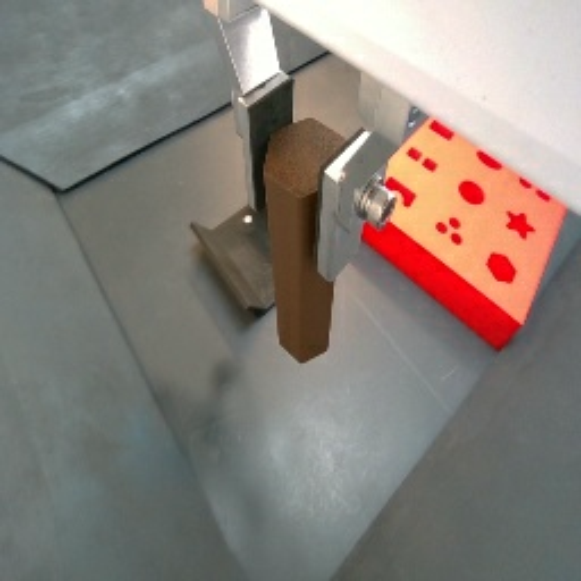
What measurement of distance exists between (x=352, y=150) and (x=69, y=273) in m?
0.41

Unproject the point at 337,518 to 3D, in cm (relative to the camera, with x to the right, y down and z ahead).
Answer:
(5.1, 16.6, 34.1)

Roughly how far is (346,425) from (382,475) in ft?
0.17

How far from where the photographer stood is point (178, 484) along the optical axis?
32.4cm

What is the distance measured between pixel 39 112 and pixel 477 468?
0.62 m

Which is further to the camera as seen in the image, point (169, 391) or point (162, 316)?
point (162, 316)

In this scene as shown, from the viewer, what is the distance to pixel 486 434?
1.126 ft

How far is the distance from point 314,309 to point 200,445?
0.25 m

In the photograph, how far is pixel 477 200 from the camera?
486mm

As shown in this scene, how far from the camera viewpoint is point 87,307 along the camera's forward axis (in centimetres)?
39.2

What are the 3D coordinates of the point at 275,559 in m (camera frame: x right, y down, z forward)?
(-0.008, 0.186, 0.324)

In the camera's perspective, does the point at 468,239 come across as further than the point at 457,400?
Yes

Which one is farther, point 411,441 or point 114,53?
point 114,53

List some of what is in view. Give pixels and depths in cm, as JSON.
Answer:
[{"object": "red board", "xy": [470, 228], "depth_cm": 44.7}, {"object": "peg", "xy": [302, 264], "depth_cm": 14.5}]

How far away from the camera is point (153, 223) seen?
0.49 m

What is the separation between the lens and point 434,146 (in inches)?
20.16

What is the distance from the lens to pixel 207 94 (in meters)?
0.59

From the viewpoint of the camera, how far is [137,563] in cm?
26.0
